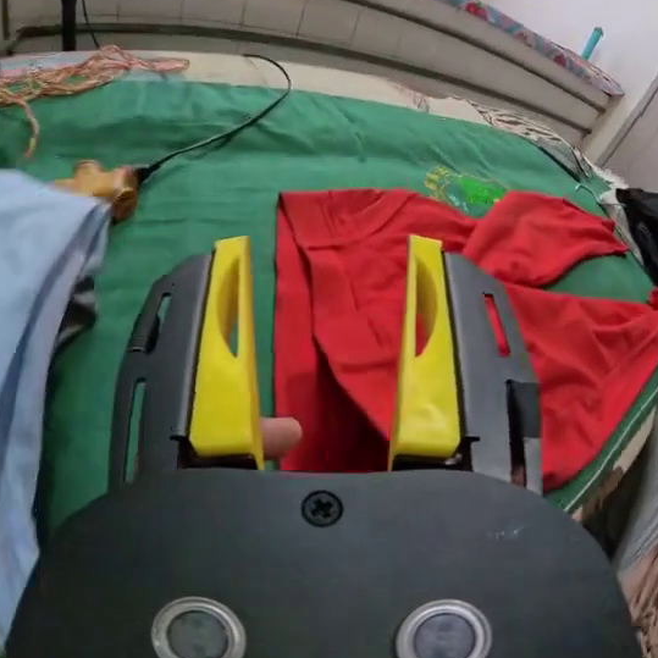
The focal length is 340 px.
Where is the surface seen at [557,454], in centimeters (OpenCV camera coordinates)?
(23.6, 14.5, 31.3)

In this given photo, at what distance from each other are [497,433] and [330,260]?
301 millimetres

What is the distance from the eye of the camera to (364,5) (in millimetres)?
905

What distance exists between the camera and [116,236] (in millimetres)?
310

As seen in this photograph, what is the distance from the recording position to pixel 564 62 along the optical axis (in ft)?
4.320

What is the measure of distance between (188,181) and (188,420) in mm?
388

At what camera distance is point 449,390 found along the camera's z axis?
78 mm

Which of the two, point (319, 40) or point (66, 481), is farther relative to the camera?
point (319, 40)

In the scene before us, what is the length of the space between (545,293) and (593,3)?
3.168 metres

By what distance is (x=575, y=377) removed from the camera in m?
0.373

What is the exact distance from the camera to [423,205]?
17.52 inches

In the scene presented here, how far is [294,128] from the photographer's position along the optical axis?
48.3 centimetres

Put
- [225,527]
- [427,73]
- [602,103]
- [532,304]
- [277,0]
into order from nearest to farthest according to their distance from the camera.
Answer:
[225,527]
[532,304]
[277,0]
[427,73]
[602,103]

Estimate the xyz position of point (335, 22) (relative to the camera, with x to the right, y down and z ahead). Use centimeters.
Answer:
(2.2, -113.8, 95.3)

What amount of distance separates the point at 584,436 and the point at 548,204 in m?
0.507

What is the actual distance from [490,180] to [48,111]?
80.3 cm

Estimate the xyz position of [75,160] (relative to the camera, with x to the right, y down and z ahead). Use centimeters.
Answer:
(-33.7, -19.9, 33.9)

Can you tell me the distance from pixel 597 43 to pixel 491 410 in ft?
10.468

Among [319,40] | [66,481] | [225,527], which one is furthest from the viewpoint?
[319,40]

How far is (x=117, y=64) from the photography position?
1.421 ft

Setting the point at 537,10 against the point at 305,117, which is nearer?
the point at 305,117

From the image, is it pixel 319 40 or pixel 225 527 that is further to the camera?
pixel 319 40

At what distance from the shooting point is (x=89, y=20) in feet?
2.187
